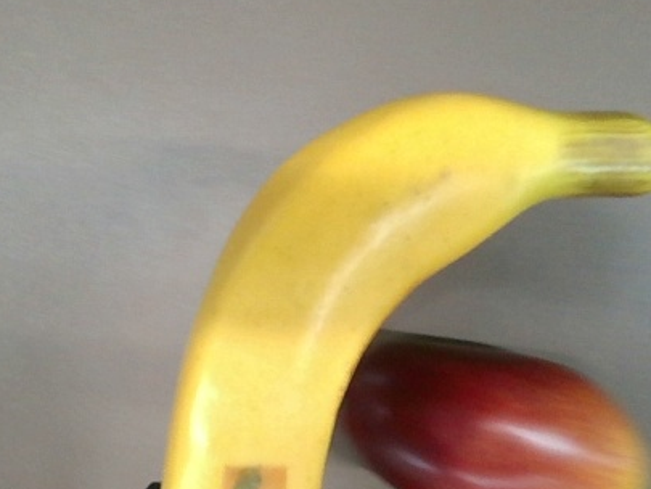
(1) how far away is point 248,142 from the camera in this shot
[inches]
Solution: 10.9 inches
(2) What depth does the camera see point 314,390 at in inches?
Solution: 4.5 inches
(3) Point 640,335 is how far from the camera in inches?
Solution: 11.0 inches
(4) Estimate depth: point 415,61. [inches]
Solution: 10.9 inches
(5) What depth would a depth sensor at the camera report for point 21,76 in inches?
Solution: 10.9 inches
(6) Tell me the distance from the viewpoint to point 110,169. [inches]
Solution: 10.9 inches
